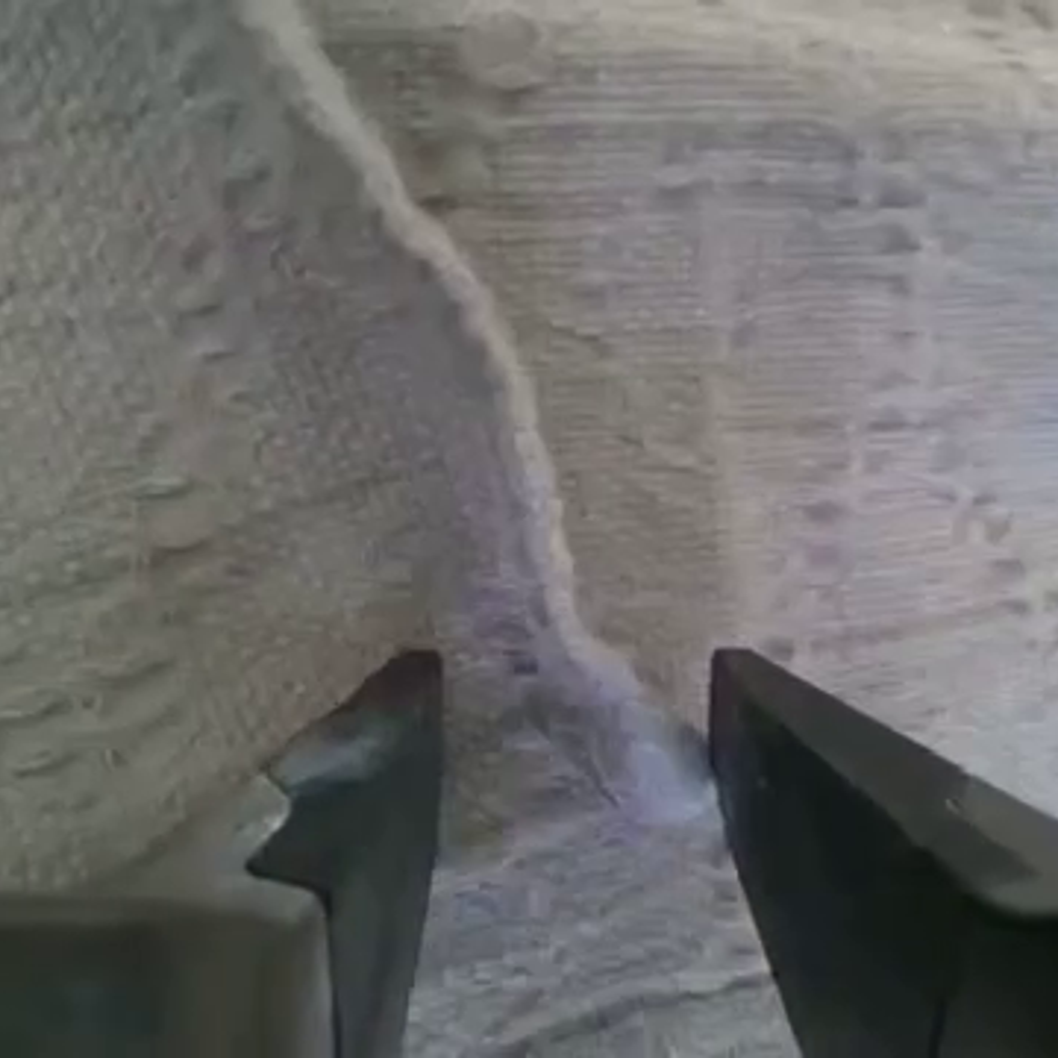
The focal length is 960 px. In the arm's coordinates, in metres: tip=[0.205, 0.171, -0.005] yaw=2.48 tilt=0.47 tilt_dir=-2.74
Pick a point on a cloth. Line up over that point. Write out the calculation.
Cloth: at (180, 351)
Where the gripper would land: (583, 691)
Gap right in the picture ≈ -0.046 m
Gap up in the picture ≈ 0.036 m
Picture right, in the arm's axes = (cos(yaw), sin(yaw)) = (cos(2.48), sin(2.48)) = (-0.789, 0.614)
Picture up, in the arm's axes = (-sin(yaw), cos(yaw)) = (-0.614, -0.789)
Move = gap right × picture right + gap up × picture up = -0.046 × (-0.789, 0.614) + 0.036 × (-0.614, -0.789) = (0.014, -0.057) m
Target = tip + move = (0.205, 0.171) + (0.014, -0.057) = (0.219, 0.114) m
Length of the move = √(0.014² + (-0.057)²) = 0.059 m
Lined up before moving (within 0.02 m)? 0.059 ≥ 0.02, so no
